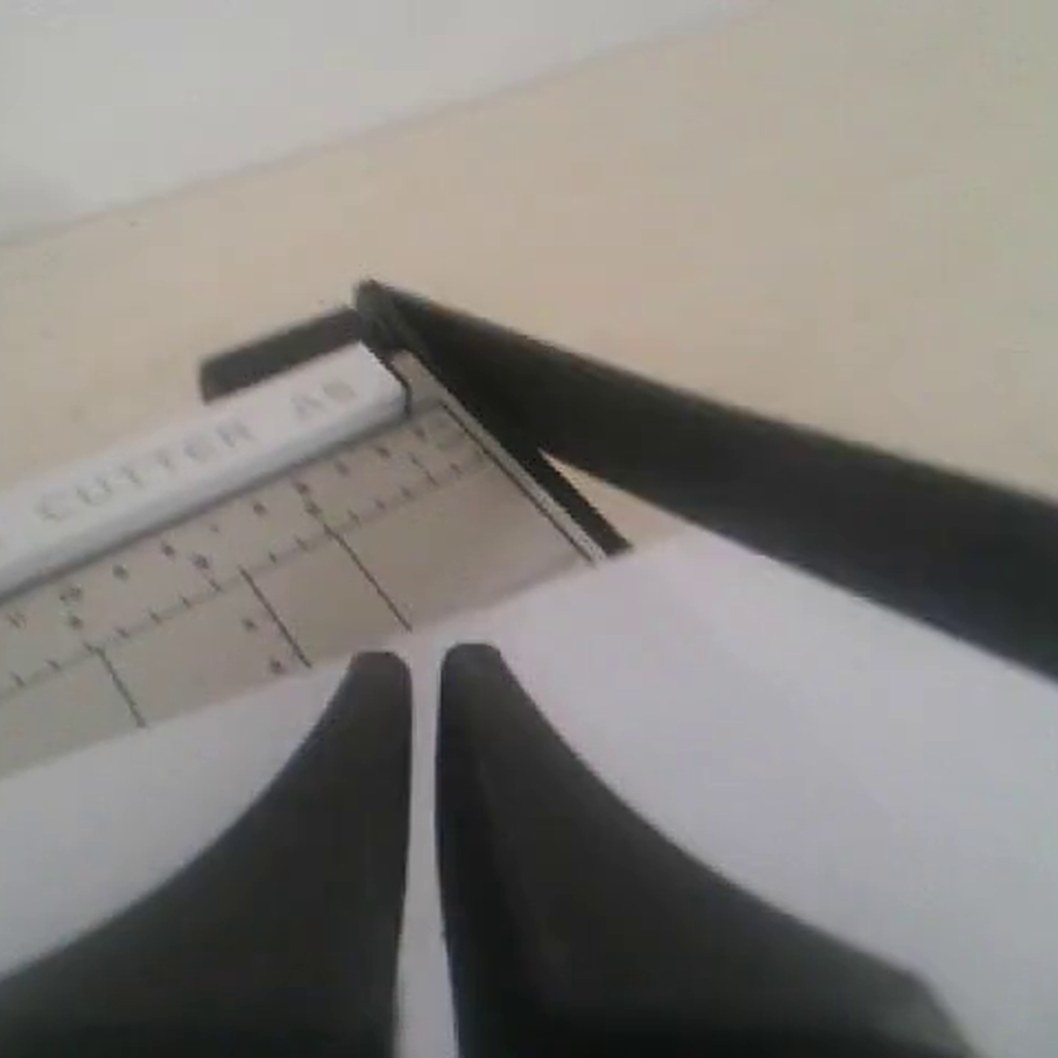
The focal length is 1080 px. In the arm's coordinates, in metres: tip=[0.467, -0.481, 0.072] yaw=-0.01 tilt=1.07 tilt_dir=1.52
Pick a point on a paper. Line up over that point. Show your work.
Paper: at (918, 794)
Going straight down, the gripper lands at: (408, 952)
Gap right in the image: about 0.090 m
Gap up in the image: about 0.030 m
Image right, in the arm's axes = (cos(yaw), sin(yaw)) = (cos(-0.01), sin(-0.01)) = (1.000, -0.010)
Image up, in the arm's axes = (-sin(yaw), cos(yaw)) = (0.010, 1.000)
Move = gap right * image right + gap up * image up = 0.090 * (1.000, -0.010) + 0.030 * (0.010, 1.000) = (0.090, 0.029) m
Target = tip + move = (0.467, -0.481) + (0.090, 0.029) = (0.557, -0.452) m
Distance to move = sqrt(0.090^2 + 0.029^2) = 0.095 m
Already lined up (within 0.02 m)? 0.095 >= 0.02, so no
